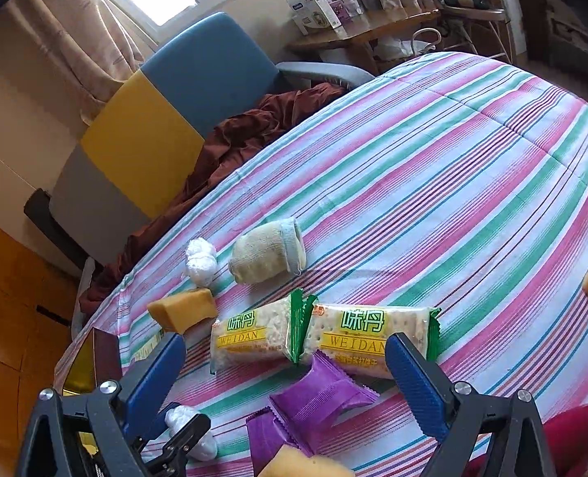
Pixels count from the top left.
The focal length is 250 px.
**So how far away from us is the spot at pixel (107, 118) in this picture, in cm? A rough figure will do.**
67

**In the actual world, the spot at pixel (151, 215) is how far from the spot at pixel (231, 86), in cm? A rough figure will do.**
58

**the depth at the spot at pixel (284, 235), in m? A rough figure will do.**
0.23

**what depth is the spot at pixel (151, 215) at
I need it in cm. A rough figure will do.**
89

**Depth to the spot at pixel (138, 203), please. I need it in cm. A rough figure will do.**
84

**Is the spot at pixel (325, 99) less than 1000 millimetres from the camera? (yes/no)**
Yes

